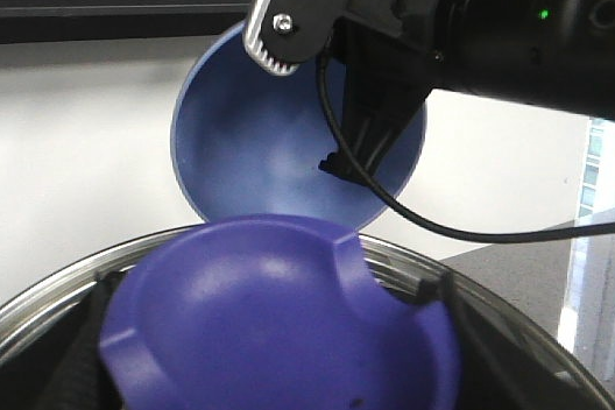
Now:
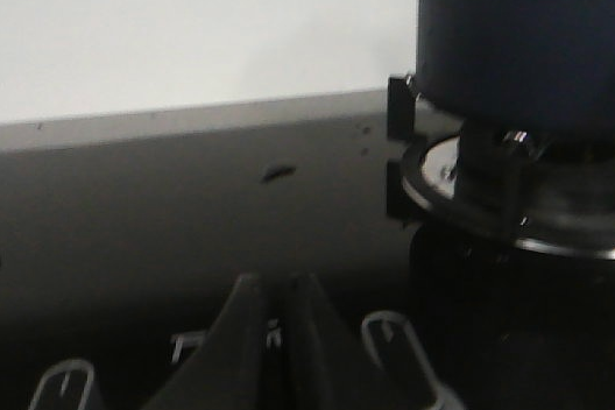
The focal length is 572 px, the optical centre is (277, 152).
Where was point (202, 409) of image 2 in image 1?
on the gripper
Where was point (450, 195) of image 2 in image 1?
out of view
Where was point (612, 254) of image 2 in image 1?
out of view
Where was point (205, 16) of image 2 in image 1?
out of view
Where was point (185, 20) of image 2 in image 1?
out of view
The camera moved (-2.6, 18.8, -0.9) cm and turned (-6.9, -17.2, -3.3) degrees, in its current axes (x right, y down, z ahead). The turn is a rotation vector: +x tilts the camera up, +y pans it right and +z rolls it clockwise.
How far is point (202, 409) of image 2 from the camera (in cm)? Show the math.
In image 1: it moves with the camera, so can't triangulate
Estimated depth ≈ 6.9 cm
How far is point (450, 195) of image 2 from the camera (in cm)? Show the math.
In image 1: out of view, so can't triangulate
Estimated depth ≈ 34.6 cm
